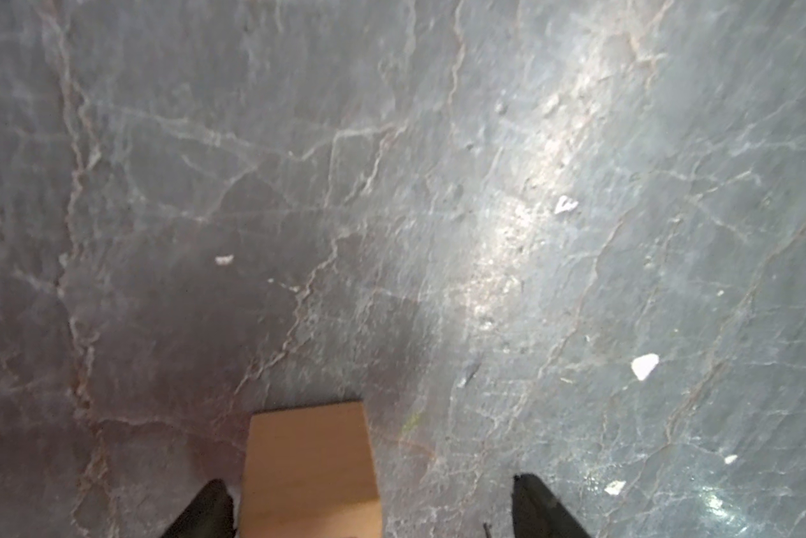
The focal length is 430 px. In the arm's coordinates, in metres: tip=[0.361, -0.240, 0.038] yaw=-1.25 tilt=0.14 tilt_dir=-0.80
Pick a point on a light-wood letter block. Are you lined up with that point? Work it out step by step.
Light-wood letter block: pixel (311, 504)
Where the gripper would land: (373, 499)
Offset right in the picture ≈ -0.013 m
Offset up in the picture ≈ 0.004 m
Picture right, in the arm's axes = (cos(yaw), sin(yaw)) = (cos(-1.25), sin(-1.25)) = (0.315, -0.949)
Picture up, in the arm's axes = (-sin(yaw), cos(yaw)) = (0.949, 0.315)
Move = offset right * picture right + offset up * picture up = -0.013 * (0.315, -0.949) + 0.004 * (0.949, 0.315) = (0.000, 0.014) m
Target = tip + move = (0.361, -0.240) + (0.000, 0.014) = (0.361, -0.226) m
Length of the move = sqrt(0.000^2 + 0.014^2) = 0.014 m
Lined up (within 0.02 m)? 0.014 < 0.02, so yes
